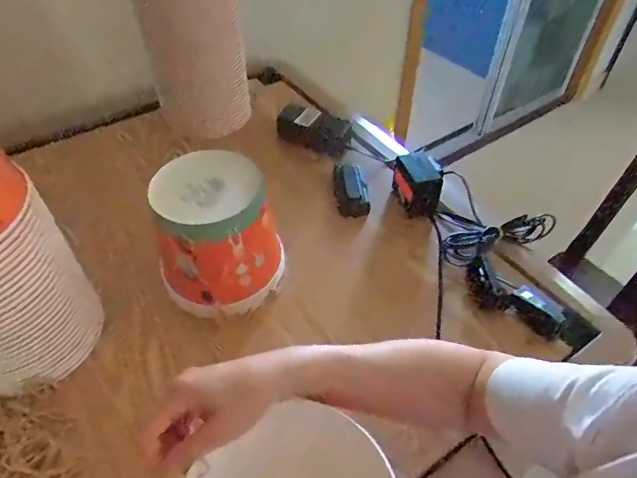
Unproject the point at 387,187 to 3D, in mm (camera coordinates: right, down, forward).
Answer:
(111, -83, 750)

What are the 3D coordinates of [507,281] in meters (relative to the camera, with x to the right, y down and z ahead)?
(0.248, 0.056, 0.612)

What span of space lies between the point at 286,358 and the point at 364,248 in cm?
36.1

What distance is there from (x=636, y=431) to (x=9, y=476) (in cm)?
53.1

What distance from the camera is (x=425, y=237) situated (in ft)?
2.281

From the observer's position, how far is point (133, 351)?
573 millimetres

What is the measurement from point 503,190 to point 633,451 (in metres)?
1.012

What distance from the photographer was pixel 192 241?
1.710ft

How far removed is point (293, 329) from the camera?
604mm

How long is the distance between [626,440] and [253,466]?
312 millimetres

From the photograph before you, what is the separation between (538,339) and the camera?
59.3 centimetres

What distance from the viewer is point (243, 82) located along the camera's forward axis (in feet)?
2.884

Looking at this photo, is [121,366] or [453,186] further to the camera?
[453,186]

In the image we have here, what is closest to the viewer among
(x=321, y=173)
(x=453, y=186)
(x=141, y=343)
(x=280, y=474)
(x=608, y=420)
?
(x=608, y=420)

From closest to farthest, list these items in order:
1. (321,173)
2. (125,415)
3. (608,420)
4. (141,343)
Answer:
(608,420), (125,415), (141,343), (321,173)

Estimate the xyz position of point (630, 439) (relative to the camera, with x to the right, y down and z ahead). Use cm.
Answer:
(18.8, 12.1, 28.3)

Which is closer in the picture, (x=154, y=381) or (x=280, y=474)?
(x=280, y=474)

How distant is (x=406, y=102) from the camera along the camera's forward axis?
1472mm

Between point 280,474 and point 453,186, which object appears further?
point 453,186

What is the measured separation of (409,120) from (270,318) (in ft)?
3.853

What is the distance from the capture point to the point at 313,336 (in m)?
0.605

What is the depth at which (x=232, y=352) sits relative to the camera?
59.2cm

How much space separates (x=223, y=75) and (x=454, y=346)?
2.171ft
